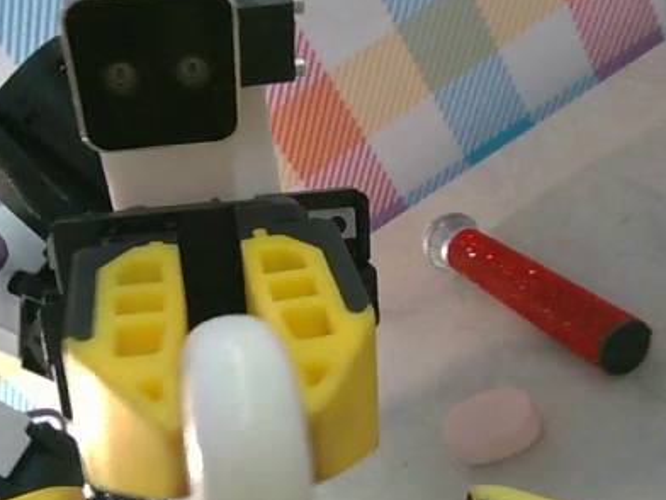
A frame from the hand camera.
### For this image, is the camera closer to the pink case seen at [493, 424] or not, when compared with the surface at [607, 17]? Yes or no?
Yes

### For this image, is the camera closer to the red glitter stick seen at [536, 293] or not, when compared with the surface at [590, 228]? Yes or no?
Yes

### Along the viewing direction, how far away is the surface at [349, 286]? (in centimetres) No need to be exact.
About 15 cm

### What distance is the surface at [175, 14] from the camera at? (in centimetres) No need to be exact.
About 16 cm

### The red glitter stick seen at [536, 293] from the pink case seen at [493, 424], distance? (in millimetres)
About 104 mm

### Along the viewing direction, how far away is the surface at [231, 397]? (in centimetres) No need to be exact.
About 11 cm

